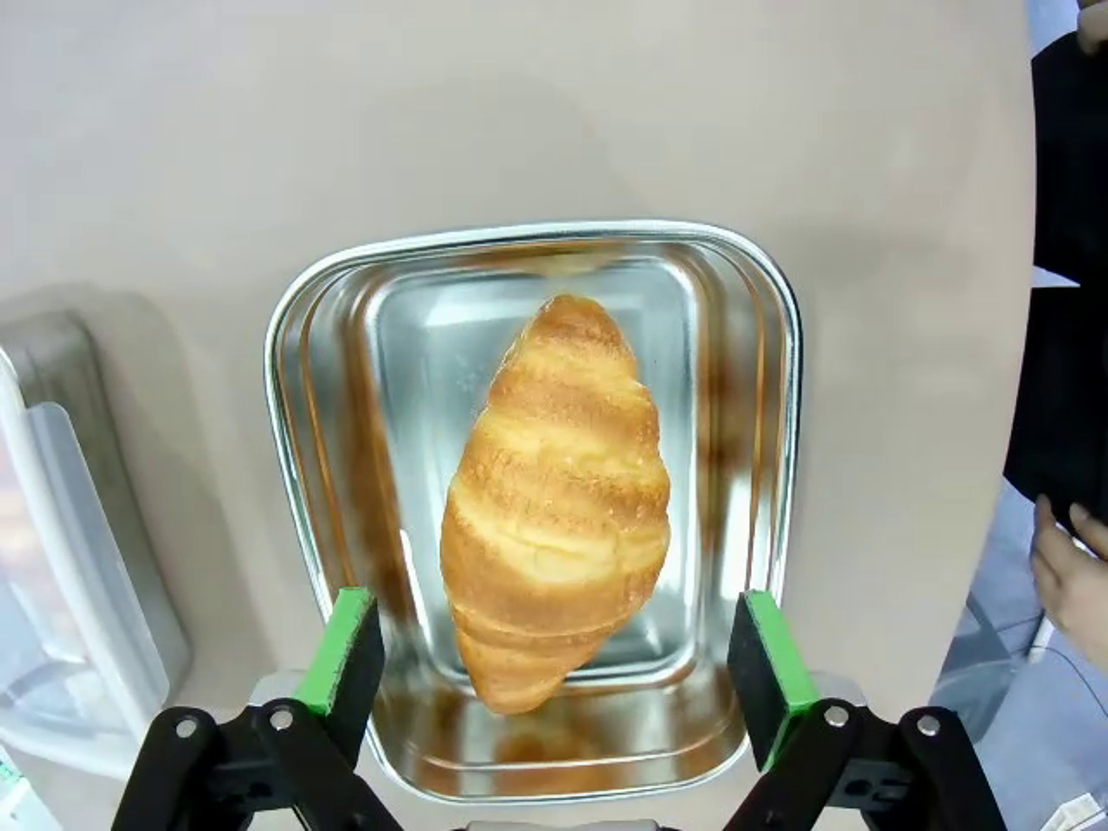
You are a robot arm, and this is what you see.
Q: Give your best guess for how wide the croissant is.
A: About 2.5 inches, judging by the image.
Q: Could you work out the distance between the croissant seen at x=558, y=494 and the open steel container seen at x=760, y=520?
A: Looks like 2.3 inches.
